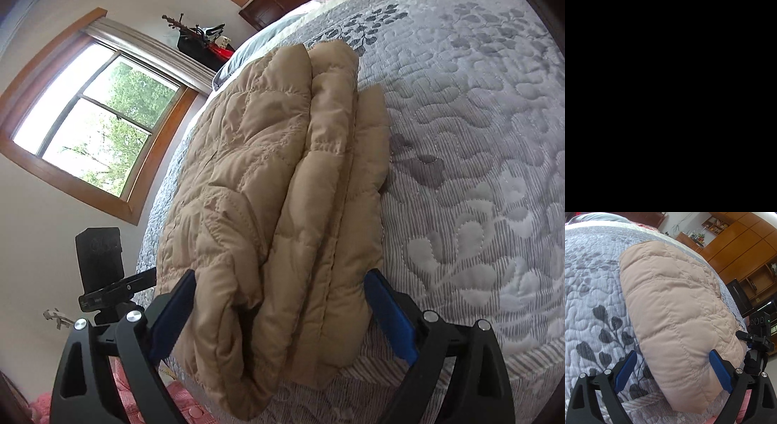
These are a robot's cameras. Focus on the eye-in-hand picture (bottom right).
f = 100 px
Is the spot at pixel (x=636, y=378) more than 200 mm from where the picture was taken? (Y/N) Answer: N
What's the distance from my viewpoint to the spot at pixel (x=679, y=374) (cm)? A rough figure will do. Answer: about 9 cm
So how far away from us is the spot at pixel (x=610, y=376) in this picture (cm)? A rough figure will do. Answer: about 6 cm
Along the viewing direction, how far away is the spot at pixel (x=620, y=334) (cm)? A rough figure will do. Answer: about 13 cm
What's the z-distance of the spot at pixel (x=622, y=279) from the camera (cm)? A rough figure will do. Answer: about 14 cm
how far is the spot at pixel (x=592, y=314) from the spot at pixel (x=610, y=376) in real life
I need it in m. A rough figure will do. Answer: about 0.10 m
